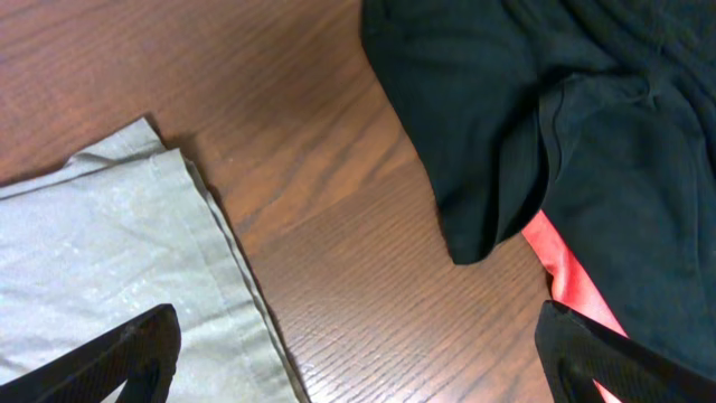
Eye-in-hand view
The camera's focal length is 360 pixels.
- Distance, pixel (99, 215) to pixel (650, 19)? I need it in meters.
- Estimated: 0.412 meters.
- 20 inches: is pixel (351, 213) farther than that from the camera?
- no
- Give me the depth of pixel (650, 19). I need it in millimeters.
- 268 millimeters or so.
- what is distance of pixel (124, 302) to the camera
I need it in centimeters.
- Pixel (124, 302) sits about 22.9 centimeters away.
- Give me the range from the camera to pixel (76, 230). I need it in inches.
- Around 9.0 inches.
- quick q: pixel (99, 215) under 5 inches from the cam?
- no
